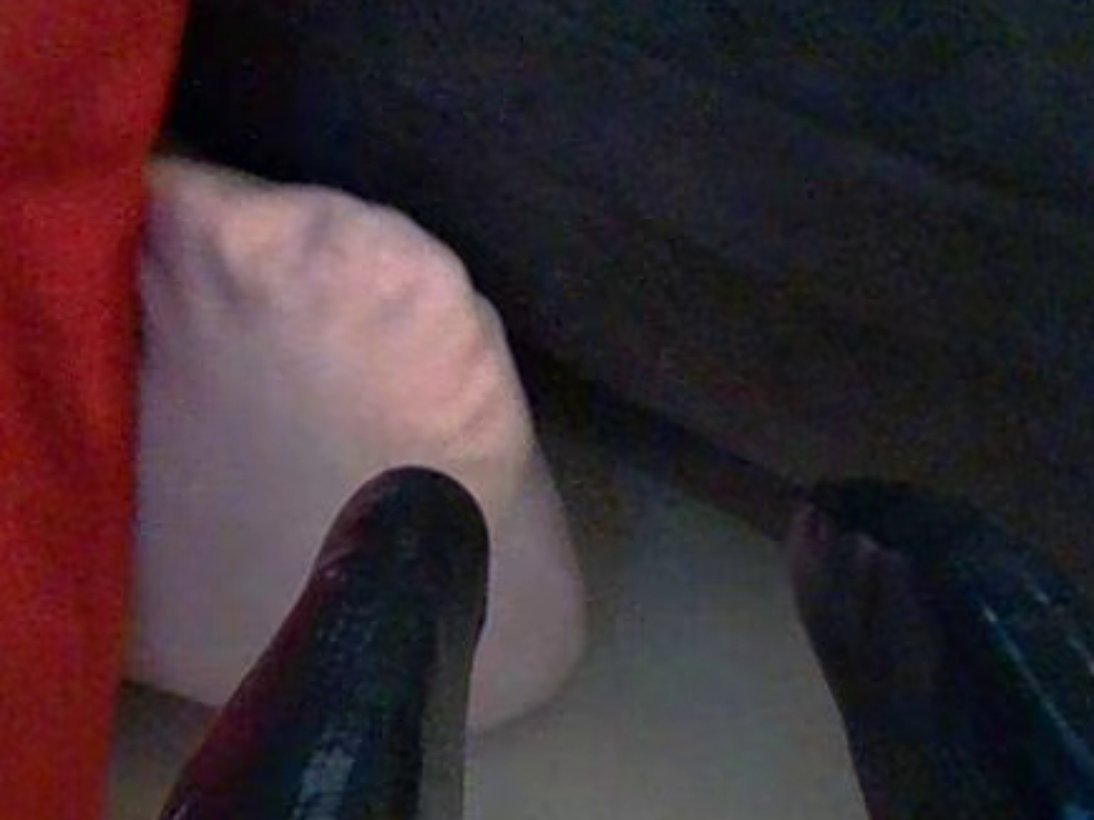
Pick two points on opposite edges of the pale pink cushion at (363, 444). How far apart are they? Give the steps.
Real size ≈ 10.3 cm
Edges: (139, 437), (536, 451)
Size in the image = sqrt((536 - 139)^2 + (451 - 437)^2) = 397 px
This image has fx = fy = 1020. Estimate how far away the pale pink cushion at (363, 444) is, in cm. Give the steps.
Depth = focal length * real size / size in the image = 1020 * 10.3 / 397 = 26.5 cm
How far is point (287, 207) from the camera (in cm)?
23.6
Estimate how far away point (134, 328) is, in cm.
23.8
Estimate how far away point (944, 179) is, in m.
0.21
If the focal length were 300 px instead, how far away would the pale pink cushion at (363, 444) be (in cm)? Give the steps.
Depth = focal length * real size / size in the image = 300 * 10.3 / 397 = 7.8 cm
